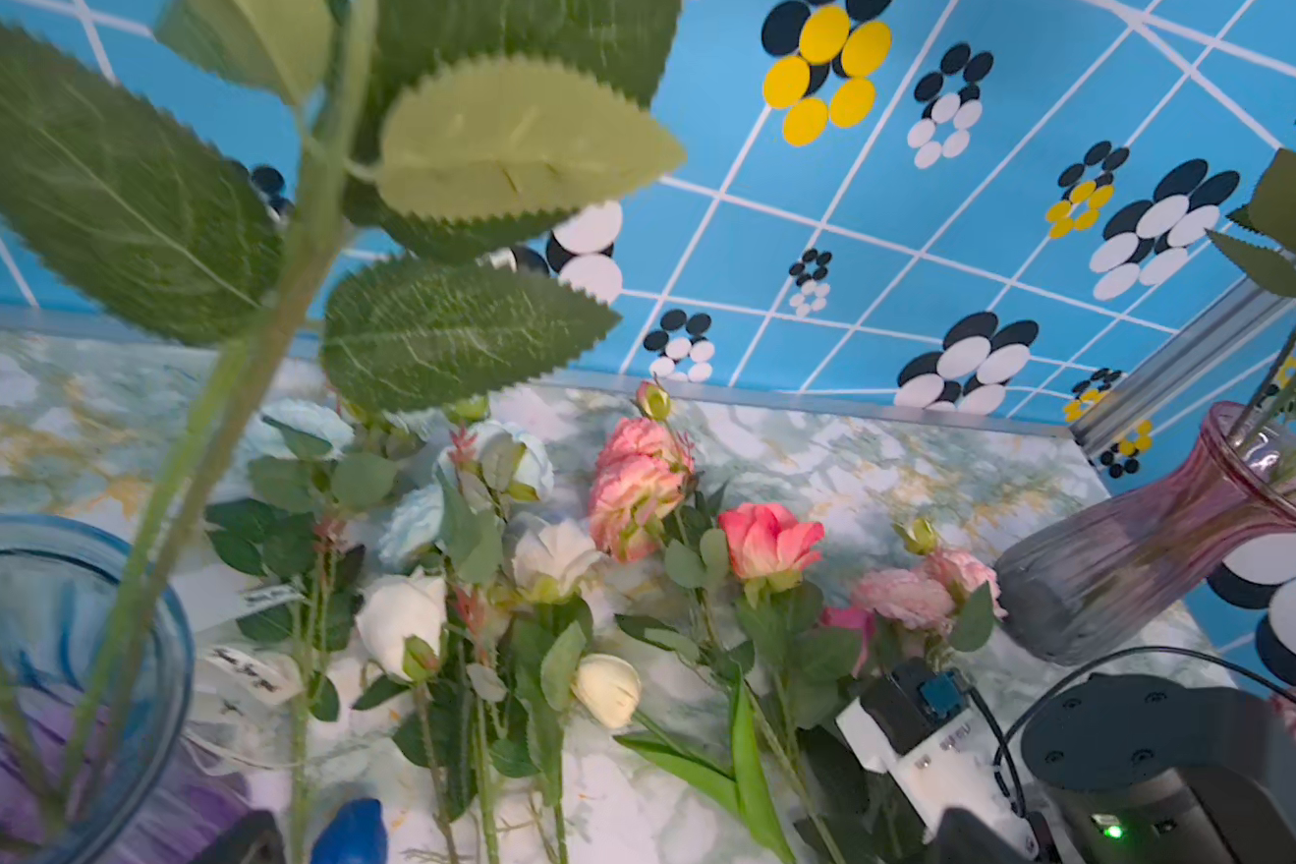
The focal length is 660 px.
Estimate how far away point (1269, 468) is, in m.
0.411
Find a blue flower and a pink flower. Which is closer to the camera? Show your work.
Blue flower: pixel (349, 852), depth ≈ 32.2 cm
Pink flower: pixel (768, 541), depth ≈ 47.5 cm
Compare the depths: 32.2 < 47.5
Closer: blue flower
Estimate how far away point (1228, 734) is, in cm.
19.8
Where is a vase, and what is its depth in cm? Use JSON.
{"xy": [1096, 573], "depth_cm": 51.5}
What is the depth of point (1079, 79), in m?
0.491
